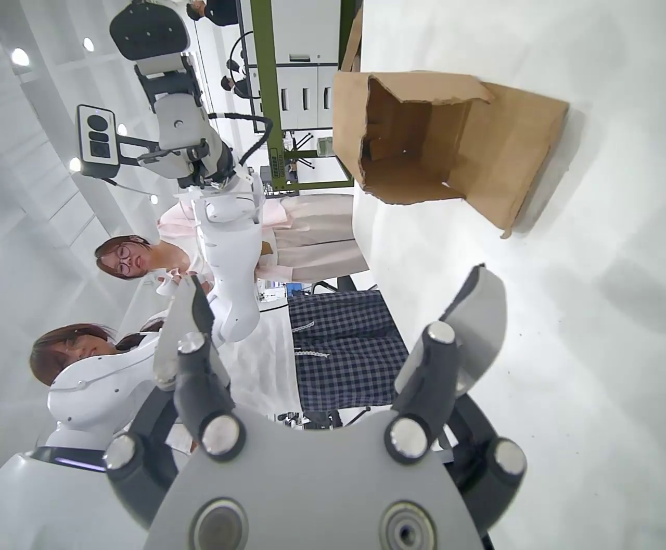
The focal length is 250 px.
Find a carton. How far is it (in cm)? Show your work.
Location: (468, 150)
Endpoints: (420, 202), (457, 74)
Span in pixels = √((457 − 420)² + (202 − 74)²) = 133 px
Real span ≈ 9.0 cm
Distance = focal length × real span ÷ span in pixels = 250 × 9.0 ÷ 133 = 16.9 cm
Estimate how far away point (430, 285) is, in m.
0.275
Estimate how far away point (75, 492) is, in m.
0.264
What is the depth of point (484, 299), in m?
0.077
